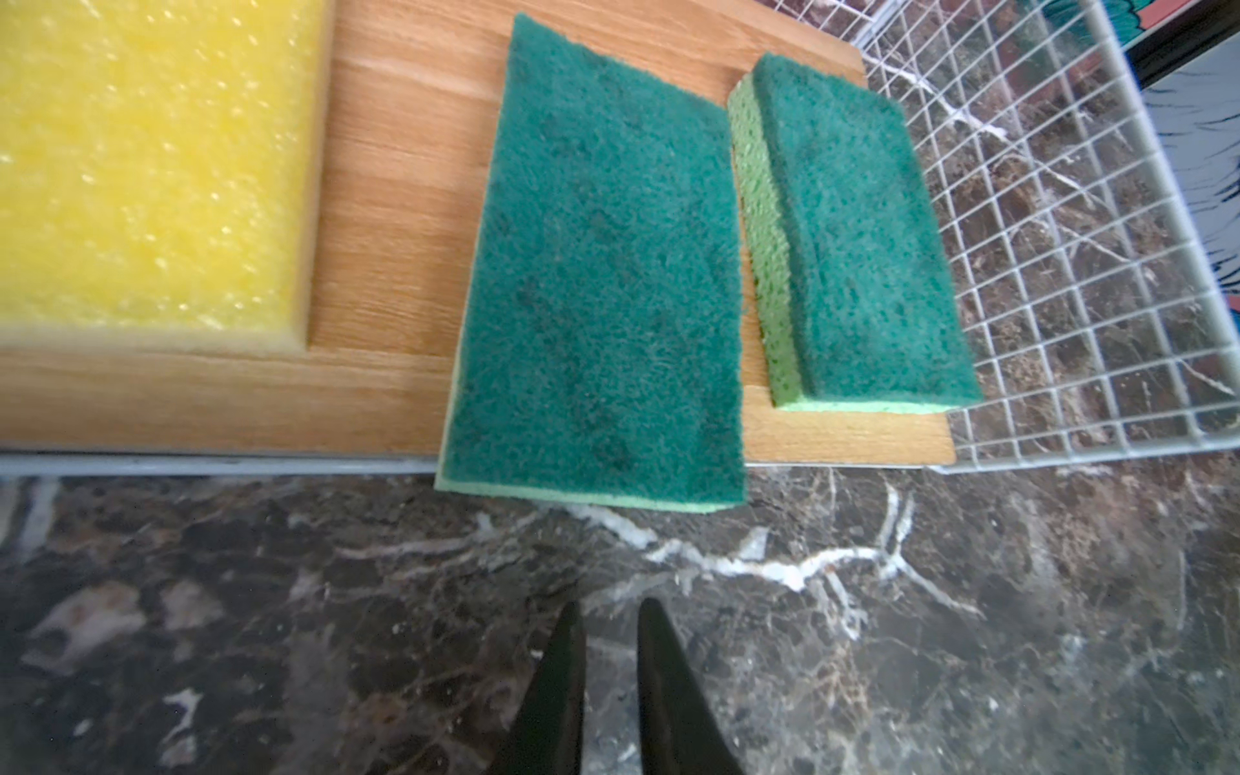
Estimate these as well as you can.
Jaw opening for the green sponge at pixel (596, 380), in mm? Roughly is fine.
69 mm.
Work out how far the green sponge at pixel (596, 380) is from the camera's viewpoint. (Unit: mm) Roughly is fine.
98 mm.
What's the camera depth reading for the yellow sponge at pixel (161, 101), in mm? Roughly is fine.
82 mm.
